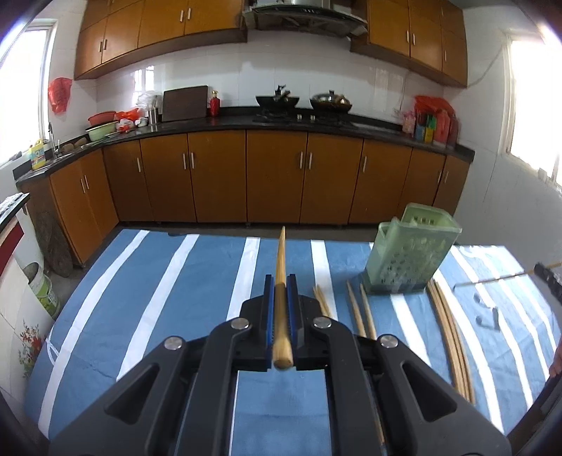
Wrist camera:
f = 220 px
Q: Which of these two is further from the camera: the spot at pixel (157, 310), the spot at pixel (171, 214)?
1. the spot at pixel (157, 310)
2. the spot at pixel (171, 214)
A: 2. the spot at pixel (171, 214)
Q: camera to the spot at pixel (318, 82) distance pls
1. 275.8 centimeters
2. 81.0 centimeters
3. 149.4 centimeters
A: 3. 149.4 centimeters
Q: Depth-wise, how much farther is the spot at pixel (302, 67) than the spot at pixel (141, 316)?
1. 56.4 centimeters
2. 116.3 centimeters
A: 2. 116.3 centimeters
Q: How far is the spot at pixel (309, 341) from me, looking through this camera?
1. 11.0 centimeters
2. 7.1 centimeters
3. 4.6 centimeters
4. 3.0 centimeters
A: 2. 7.1 centimeters
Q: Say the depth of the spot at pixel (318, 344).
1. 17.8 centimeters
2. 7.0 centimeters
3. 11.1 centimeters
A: 2. 7.0 centimeters
